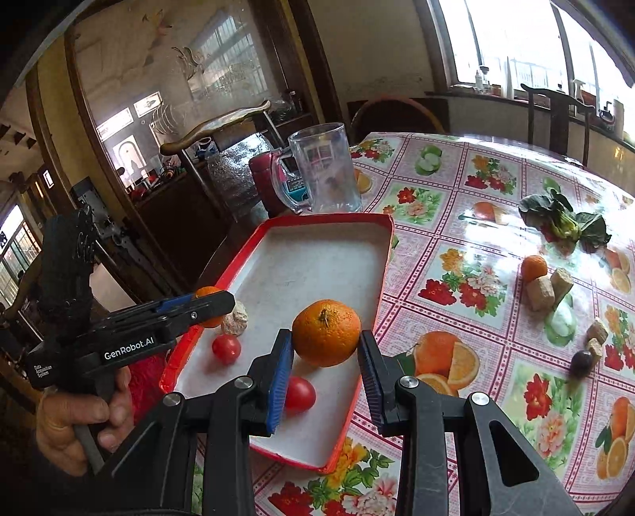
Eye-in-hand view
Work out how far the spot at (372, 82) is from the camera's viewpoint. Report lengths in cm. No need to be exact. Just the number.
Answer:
135
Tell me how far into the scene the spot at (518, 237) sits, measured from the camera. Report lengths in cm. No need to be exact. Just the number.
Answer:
26
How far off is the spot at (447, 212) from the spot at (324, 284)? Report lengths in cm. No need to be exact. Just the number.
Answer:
22
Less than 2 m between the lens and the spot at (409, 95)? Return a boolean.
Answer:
True
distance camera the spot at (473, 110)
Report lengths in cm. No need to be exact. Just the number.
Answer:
104
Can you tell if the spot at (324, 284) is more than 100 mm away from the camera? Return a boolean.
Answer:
True
